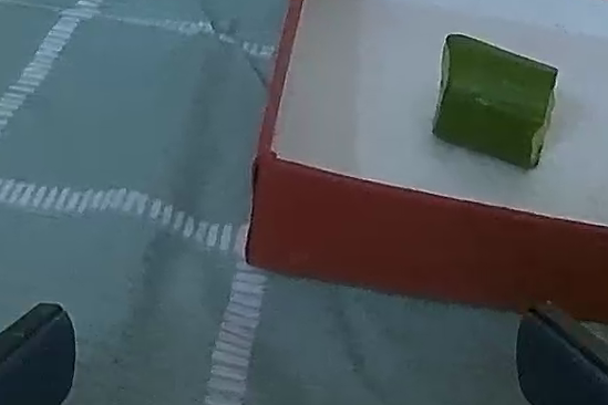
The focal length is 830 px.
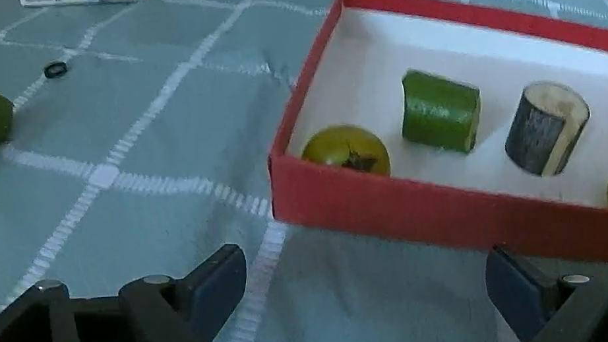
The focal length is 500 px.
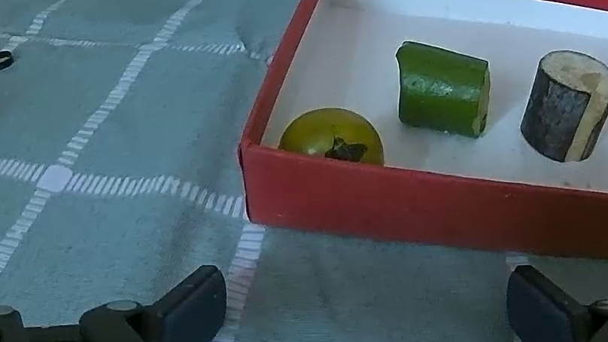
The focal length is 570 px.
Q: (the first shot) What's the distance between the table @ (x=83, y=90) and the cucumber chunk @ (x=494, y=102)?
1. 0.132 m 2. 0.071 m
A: 1
